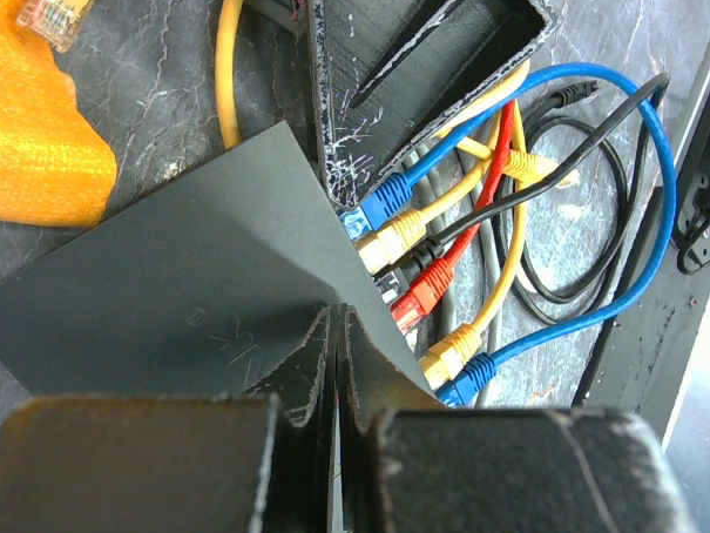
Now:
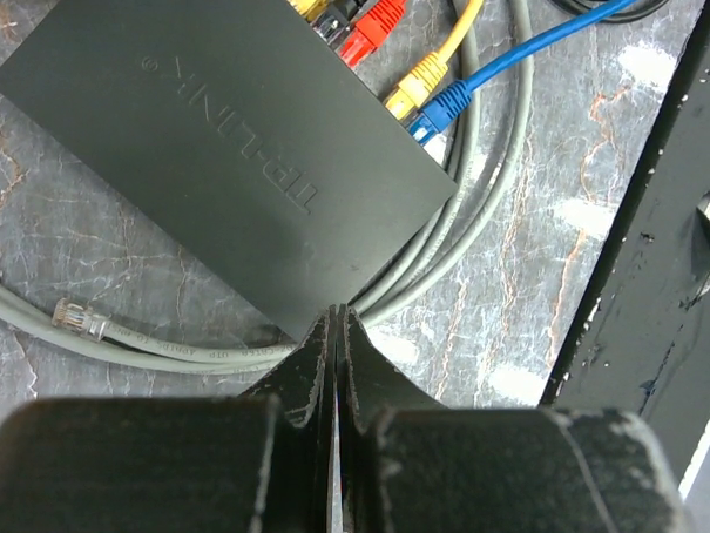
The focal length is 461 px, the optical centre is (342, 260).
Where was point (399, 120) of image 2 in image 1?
hidden
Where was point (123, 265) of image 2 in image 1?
out of view
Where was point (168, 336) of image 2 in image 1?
out of view
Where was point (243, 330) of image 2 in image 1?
out of view
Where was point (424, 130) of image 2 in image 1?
hidden
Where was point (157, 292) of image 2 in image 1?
out of view
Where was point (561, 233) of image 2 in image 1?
hidden
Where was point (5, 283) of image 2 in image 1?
out of view
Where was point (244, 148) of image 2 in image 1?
hidden
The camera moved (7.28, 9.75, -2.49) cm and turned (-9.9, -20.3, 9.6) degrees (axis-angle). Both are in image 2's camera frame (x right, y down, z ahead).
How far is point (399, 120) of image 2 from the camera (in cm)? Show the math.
Same point in image 1: hidden, so can't triangulate
Estimated depth: about 20.2 cm
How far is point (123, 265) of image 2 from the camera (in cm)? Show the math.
Same point in image 1: out of view, so can't triangulate
Estimated depth: about 20.8 cm
